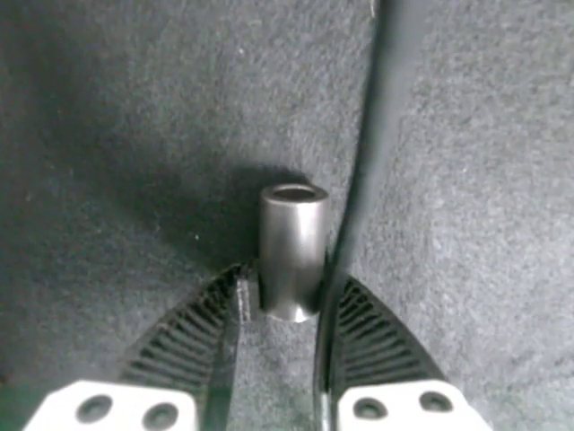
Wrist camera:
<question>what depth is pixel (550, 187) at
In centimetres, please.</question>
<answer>16.8</answer>
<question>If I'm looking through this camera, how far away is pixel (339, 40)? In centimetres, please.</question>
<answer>15.6</answer>
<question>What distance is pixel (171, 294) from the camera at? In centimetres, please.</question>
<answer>18.2</answer>
